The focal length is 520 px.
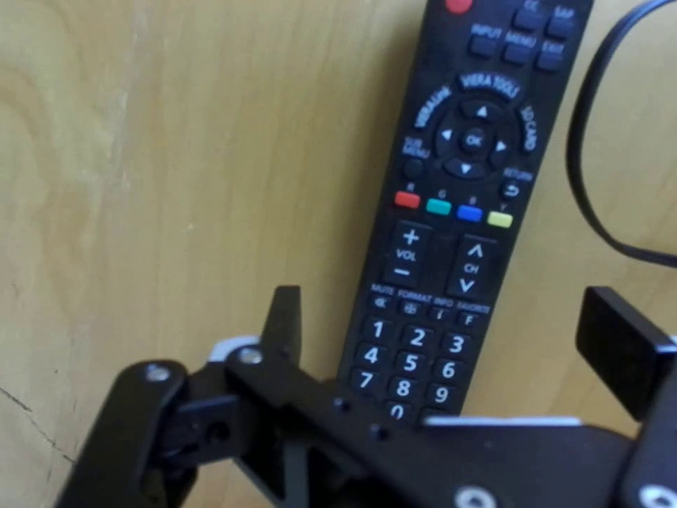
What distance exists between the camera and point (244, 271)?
20.5 centimetres

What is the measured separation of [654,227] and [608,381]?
90 mm

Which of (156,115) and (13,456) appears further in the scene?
(13,456)

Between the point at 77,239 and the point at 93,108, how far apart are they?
0.166 ft

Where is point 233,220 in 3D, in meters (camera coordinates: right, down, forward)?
(-0.040, -0.013, 0.200)

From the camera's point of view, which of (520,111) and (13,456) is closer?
(520,111)

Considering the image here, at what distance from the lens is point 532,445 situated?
3.55 inches

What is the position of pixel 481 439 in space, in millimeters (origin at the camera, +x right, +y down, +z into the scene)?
(25, 33, 91)

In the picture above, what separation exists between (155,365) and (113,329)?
11.8 cm

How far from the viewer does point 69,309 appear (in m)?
0.210

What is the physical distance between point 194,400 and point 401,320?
0.306 ft

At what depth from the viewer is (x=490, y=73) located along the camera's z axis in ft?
0.535

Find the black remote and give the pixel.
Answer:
(450, 233)

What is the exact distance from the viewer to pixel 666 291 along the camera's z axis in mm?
210

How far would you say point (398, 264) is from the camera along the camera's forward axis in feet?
0.588

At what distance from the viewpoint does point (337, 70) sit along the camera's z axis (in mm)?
184

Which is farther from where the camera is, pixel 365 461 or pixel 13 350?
pixel 13 350

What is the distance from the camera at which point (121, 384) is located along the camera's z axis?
105mm
